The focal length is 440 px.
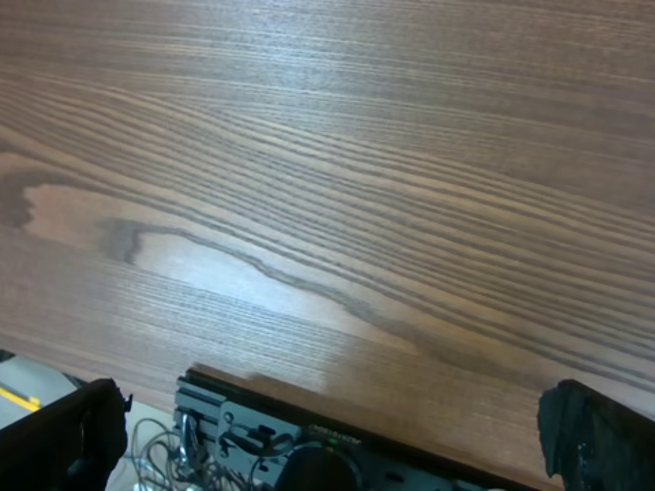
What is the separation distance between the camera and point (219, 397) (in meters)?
0.389

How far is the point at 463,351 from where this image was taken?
33.8 centimetres

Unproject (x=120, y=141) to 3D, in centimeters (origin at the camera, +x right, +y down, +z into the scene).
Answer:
(-17.7, -9.0, 38.5)

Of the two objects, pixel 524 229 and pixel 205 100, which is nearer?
pixel 524 229

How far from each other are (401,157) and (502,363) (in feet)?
0.568

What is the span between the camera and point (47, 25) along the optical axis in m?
0.381

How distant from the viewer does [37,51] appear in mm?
389

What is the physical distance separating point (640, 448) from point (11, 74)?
1.663ft

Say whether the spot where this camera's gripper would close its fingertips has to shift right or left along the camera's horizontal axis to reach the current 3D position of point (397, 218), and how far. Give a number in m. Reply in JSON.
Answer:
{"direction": "right", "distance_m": 0.050}

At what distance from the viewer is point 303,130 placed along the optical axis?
1.099 ft

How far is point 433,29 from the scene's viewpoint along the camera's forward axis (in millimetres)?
293

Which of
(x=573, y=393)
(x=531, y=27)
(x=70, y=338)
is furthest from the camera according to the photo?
(x=70, y=338)

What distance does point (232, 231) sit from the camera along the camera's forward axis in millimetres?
374

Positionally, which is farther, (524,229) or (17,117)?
(17,117)

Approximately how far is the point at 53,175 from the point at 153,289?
0.141m

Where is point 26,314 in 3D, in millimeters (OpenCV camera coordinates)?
(-313, 72, 468)

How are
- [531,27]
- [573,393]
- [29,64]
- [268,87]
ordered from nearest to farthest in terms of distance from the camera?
1. [573,393]
2. [531,27]
3. [268,87]
4. [29,64]

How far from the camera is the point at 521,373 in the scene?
1.078ft

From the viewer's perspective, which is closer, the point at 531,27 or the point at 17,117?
the point at 531,27

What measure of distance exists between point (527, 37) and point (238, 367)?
345 mm

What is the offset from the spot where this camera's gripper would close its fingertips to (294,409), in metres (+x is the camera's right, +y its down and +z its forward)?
(-0.031, 0.110, 0.293)

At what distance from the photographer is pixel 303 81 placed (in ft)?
1.071

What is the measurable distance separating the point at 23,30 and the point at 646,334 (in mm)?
551

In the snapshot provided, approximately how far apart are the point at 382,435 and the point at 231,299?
175 millimetres

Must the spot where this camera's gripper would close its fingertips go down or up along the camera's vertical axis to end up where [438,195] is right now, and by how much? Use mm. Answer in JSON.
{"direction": "up", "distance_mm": 70}

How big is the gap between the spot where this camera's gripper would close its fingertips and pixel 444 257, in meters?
0.247

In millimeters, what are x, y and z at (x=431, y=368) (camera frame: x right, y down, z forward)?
(83, 98, 349)
